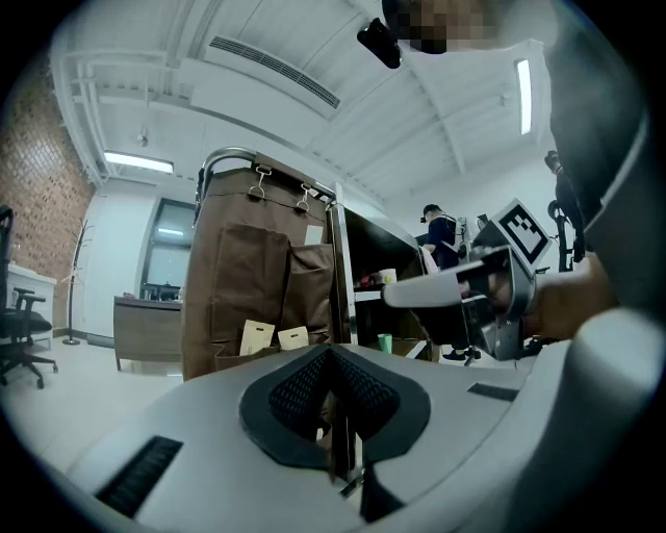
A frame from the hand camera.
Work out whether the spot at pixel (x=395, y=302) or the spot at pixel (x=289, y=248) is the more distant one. Probably the spot at pixel (x=289, y=248).
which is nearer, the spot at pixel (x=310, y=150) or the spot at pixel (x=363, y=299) The closer one is the spot at pixel (x=363, y=299).
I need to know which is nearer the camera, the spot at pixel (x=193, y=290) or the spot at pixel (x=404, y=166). I'd say the spot at pixel (x=193, y=290).
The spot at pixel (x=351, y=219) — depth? That's 47.2cm.
